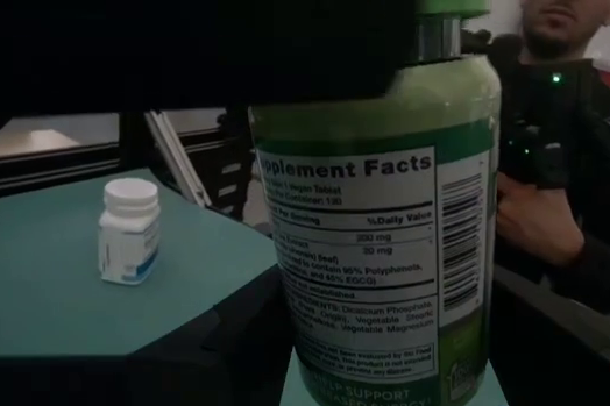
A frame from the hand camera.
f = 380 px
how far between the white bottle near x=129, y=220 and the green bottle near x=377, y=164
(Unit: cm) No need to be exact. Answer in JSON. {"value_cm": 30}
Length of the white bottle near x=129, y=220 (longest side)? (Unit: cm) No need to be exact. Answer in JSON. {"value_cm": 9}
I want the one farther from the camera, the white bottle near x=129, y=220 or the green bottle near x=377, y=164. Answer in JSON. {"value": "white bottle"}
